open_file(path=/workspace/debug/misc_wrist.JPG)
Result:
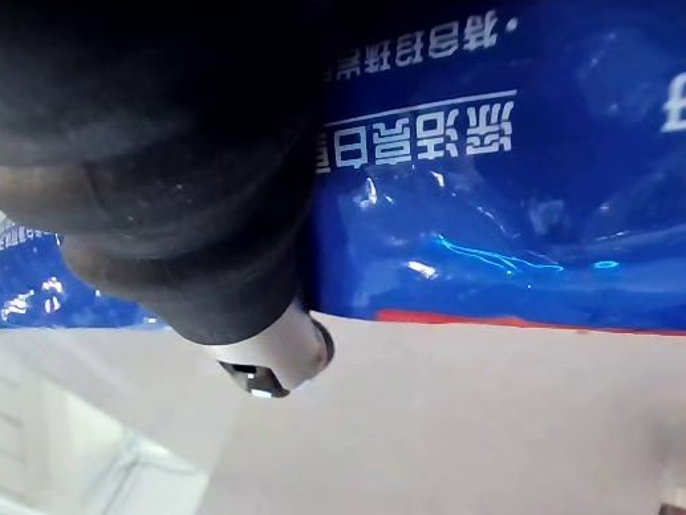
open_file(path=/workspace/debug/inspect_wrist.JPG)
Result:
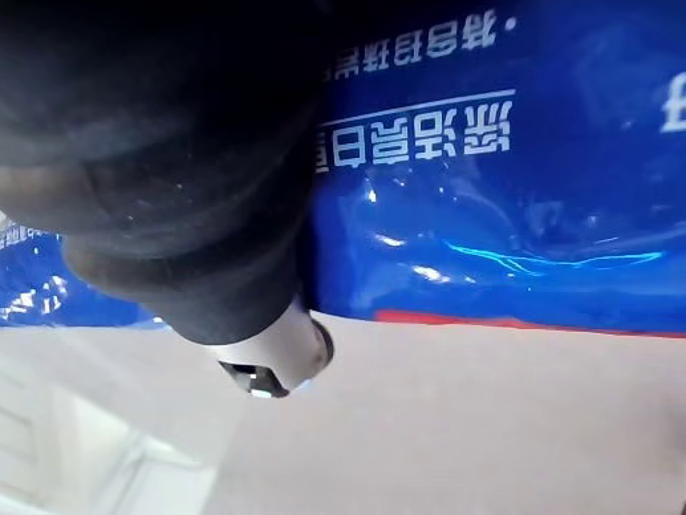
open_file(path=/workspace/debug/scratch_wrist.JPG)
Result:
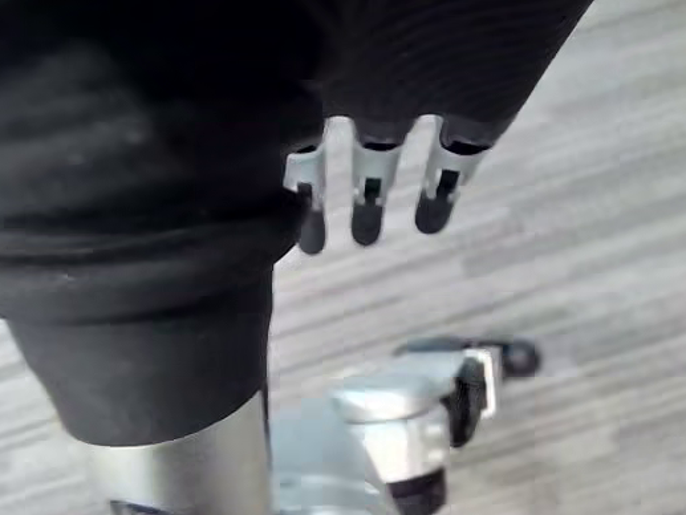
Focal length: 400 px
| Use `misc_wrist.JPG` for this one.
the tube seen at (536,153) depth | 6 cm |
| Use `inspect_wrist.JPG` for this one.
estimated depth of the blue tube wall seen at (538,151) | 6 cm |
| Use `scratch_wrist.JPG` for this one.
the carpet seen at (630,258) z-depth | 56 cm |
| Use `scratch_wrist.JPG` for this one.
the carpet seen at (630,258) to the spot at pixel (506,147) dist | 24 cm |
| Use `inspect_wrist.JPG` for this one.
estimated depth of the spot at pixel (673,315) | 6 cm |
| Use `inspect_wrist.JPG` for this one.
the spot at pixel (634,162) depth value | 5 cm |
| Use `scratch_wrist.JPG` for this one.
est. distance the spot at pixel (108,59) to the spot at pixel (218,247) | 3 cm |
